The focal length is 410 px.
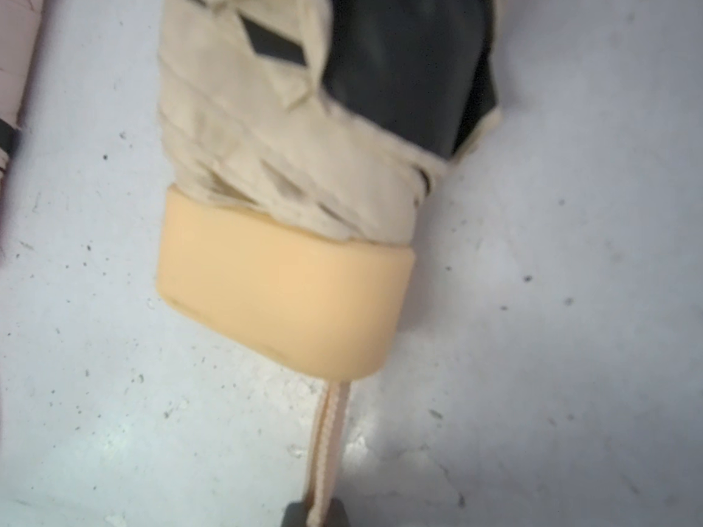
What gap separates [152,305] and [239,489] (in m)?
0.054

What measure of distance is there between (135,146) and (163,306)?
44 millimetres

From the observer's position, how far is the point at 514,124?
8.3cm

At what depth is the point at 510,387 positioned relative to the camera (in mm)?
83

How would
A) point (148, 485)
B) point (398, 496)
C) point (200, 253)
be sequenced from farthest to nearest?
point (148, 485), point (398, 496), point (200, 253)

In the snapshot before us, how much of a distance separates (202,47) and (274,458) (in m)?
0.085

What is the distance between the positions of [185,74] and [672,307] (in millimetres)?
87

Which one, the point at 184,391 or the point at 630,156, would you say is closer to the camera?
the point at 630,156

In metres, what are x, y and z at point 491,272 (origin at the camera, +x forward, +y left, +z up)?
(0.084, -0.027, -0.002)

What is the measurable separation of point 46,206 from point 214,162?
0.105 meters

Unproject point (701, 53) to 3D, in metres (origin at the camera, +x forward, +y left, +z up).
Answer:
(0.075, -0.056, 0.031)

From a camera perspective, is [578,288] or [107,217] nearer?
[578,288]

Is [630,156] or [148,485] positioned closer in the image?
[630,156]

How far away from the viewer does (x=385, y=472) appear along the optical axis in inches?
3.56

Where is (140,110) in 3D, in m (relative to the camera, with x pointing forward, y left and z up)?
(0.115, 0.061, 0.041)

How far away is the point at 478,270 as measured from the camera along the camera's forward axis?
0.085 metres

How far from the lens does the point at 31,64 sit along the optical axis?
132 mm

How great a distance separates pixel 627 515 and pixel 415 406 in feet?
0.132

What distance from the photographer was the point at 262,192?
60mm

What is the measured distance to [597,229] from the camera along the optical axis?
0.258 feet

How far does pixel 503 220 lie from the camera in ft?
0.274

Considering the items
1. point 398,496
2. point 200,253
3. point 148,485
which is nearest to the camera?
point 200,253

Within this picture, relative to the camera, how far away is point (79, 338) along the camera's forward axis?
0.123m
